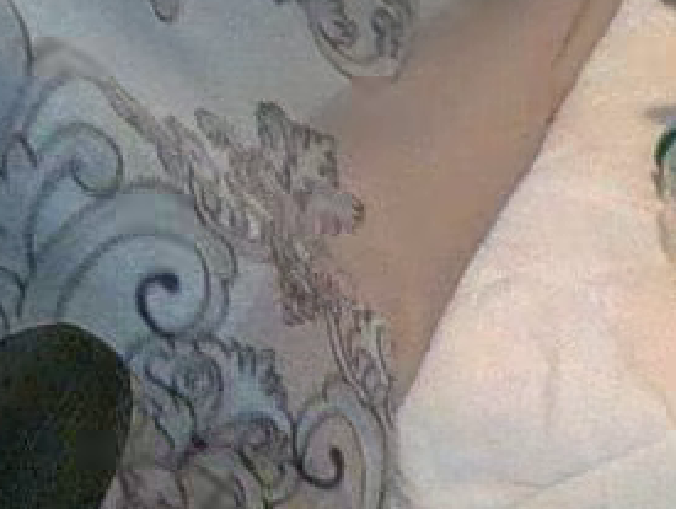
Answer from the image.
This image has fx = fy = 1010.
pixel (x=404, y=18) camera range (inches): 21
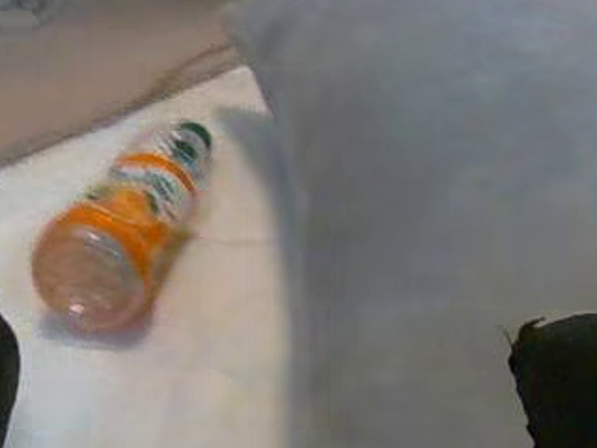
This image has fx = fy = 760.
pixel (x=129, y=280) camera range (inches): 13
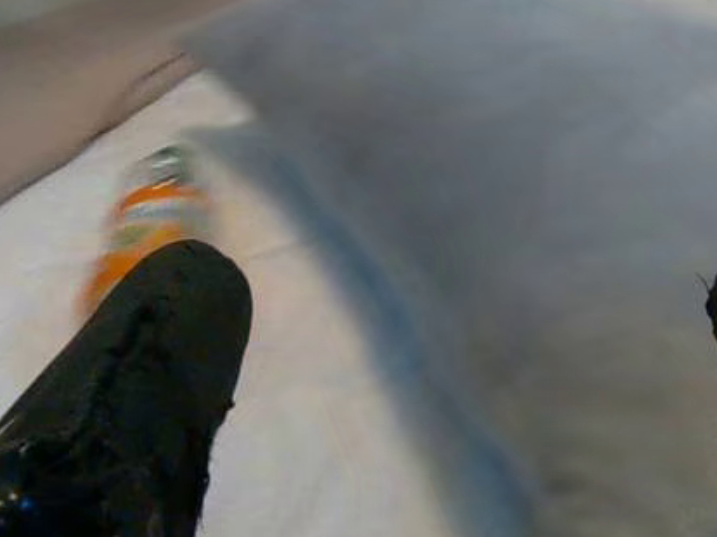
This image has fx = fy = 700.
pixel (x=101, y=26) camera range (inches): 21
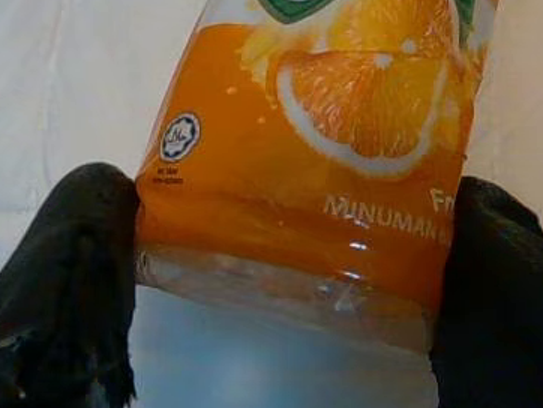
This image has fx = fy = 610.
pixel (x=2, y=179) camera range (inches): 6
